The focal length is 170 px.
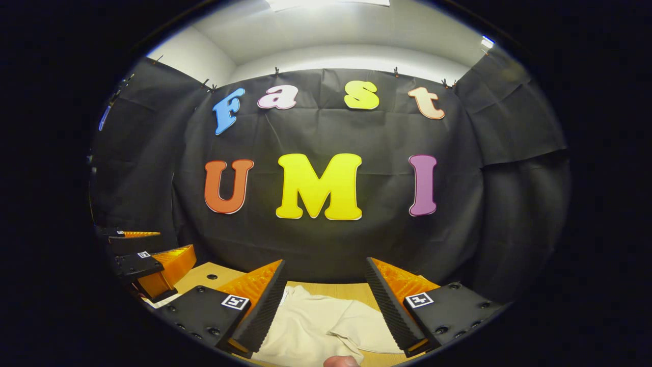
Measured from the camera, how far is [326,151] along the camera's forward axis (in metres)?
0.72

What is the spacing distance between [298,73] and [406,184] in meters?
0.98

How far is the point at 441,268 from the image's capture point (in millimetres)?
619

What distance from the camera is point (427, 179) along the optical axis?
0.67 meters

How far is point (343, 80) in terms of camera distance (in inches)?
30.32

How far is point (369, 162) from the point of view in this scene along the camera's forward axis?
69.9 centimetres

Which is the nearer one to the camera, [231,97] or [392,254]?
[392,254]

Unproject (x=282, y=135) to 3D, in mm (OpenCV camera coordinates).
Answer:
(-214, -287, 733)

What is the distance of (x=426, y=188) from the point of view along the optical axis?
2.192 feet

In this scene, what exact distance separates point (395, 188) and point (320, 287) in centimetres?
59.6

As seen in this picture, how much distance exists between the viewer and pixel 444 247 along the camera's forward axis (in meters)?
0.63

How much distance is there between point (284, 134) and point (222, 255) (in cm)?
78.5

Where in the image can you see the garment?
[306,331]

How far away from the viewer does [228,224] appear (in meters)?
0.69

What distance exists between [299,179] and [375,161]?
347 millimetres

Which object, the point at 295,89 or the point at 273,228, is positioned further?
the point at 295,89

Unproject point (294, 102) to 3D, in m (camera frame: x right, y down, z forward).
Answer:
(-0.173, -0.522, 0.759)
